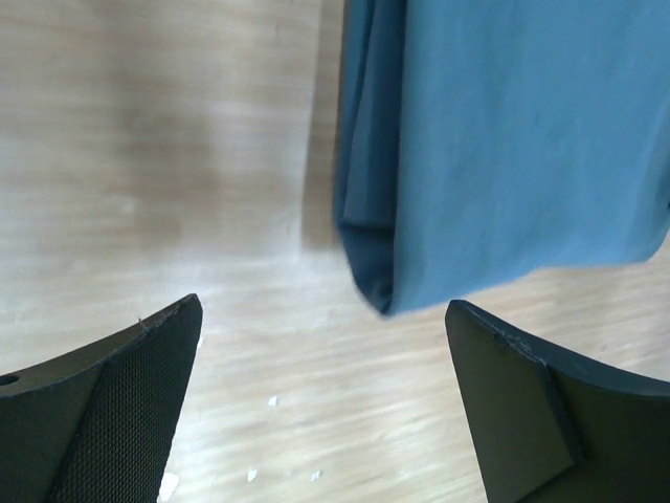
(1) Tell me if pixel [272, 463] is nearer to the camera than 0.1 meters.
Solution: No
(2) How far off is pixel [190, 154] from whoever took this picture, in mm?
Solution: It's roughly 165 millimeters from the lens.
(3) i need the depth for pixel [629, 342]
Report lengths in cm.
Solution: About 38.6 centimeters from the camera.
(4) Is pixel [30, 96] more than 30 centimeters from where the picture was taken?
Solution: No
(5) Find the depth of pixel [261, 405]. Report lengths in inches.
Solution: Roughly 8.9 inches from the viewpoint.
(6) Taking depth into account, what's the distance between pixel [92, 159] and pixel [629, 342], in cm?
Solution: I get 45.4 centimeters.
